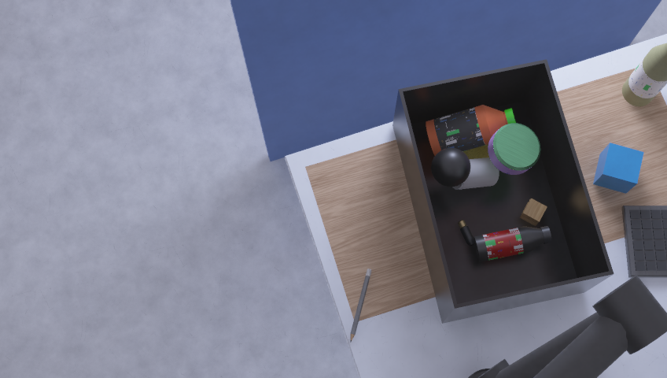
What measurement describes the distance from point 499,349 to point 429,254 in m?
0.205

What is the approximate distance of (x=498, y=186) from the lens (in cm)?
156.9

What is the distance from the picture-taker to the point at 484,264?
1528mm

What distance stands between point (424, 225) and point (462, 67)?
79.0cm

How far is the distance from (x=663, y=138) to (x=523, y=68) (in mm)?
342

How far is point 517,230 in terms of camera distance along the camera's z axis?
4.887 feet

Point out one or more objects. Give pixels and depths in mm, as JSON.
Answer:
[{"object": "block", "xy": [618, 168], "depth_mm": 1516}]

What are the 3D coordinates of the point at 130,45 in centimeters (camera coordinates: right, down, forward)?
(-57.8, -41.0, 244.1)

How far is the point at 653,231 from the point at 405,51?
27.54 inches

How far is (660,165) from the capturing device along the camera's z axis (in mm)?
1581

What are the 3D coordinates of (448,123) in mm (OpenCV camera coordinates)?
(202, -115, 1499)

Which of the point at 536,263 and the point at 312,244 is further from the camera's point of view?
the point at 312,244

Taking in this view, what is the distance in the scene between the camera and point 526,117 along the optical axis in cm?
160.8

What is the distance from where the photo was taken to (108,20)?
2464mm

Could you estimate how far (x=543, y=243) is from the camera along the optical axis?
1.538 metres

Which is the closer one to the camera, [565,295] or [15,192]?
[565,295]

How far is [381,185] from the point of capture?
157.4cm

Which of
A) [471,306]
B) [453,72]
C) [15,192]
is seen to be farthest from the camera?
[15,192]
